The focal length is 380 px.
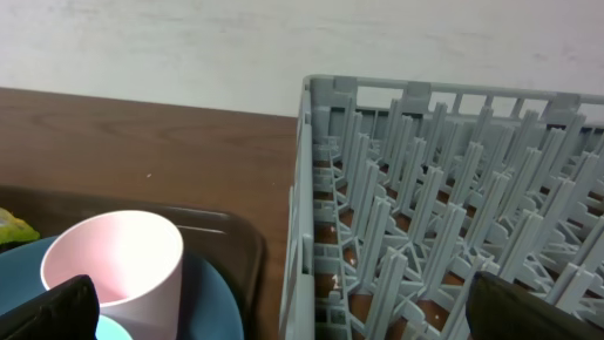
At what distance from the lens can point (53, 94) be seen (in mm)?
616

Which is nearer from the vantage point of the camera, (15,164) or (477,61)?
(15,164)

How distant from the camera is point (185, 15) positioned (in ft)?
1.795

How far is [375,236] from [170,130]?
363mm

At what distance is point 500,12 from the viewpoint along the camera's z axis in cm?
51.6

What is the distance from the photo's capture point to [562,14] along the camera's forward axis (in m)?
0.512

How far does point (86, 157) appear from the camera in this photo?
0.455m

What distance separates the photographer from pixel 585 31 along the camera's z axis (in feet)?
1.703

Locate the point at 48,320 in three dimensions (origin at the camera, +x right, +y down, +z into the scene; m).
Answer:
(-0.050, 0.030, 0.072)

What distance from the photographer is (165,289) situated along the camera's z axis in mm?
200

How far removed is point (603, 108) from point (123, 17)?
0.675 m

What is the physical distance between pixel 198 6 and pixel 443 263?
46.9 cm

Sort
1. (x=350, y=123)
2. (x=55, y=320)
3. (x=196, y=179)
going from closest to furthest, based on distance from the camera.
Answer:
1. (x=55, y=320)
2. (x=196, y=179)
3. (x=350, y=123)

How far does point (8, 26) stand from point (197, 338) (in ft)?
2.044

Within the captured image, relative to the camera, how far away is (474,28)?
1.730 feet

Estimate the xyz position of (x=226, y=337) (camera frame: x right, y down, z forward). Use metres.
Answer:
(-0.047, 0.105, 0.236)

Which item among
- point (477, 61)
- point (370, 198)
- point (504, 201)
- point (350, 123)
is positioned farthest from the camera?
point (477, 61)

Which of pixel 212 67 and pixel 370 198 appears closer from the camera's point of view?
pixel 370 198

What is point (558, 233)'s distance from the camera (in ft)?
1.246

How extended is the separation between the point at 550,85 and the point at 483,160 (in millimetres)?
174

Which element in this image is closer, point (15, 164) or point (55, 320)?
point (55, 320)

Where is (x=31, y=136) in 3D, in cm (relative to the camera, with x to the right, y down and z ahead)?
(-37.0, -4.6, 48.9)
